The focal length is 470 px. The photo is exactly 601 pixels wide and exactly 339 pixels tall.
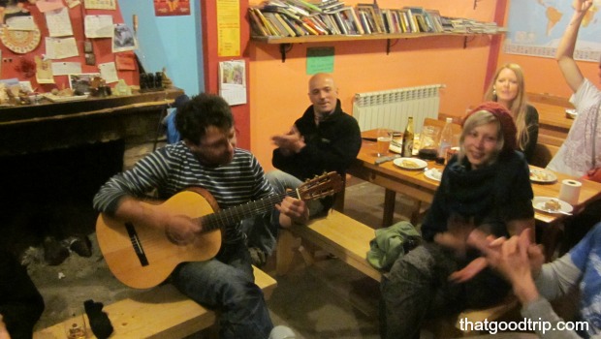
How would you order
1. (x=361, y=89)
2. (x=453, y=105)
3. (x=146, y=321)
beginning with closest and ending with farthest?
(x=146, y=321), (x=361, y=89), (x=453, y=105)

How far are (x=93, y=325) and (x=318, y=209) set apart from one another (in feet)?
4.18

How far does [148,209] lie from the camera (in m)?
1.77

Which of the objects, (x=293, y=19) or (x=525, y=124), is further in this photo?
(x=293, y=19)

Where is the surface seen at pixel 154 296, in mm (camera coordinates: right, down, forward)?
(-554, 484, 1800)

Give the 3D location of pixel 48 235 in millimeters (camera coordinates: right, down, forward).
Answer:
(-1560, 412, 2939)

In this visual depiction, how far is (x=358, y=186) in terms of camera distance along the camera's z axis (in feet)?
14.0

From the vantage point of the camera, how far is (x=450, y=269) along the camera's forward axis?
1.86 m

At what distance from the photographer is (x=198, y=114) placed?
1.77m

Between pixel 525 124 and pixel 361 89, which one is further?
pixel 361 89

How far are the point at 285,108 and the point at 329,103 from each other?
1.09 meters

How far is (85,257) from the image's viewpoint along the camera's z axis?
2.93 metres

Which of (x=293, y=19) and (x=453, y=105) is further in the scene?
(x=453, y=105)

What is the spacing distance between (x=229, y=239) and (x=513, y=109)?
1.87 metres

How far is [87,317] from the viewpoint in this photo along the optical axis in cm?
168

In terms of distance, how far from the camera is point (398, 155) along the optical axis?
9.05 feet

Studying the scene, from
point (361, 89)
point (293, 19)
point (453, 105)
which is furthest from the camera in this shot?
point (453, 105)

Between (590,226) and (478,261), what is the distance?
1.09m

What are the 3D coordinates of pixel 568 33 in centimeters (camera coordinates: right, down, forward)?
(156, -79, 276)

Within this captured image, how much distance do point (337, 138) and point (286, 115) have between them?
1.17 m

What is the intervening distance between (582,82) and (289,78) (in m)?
1.92

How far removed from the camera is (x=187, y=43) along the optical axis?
10.2 feet

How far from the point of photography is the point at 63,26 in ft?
8.93
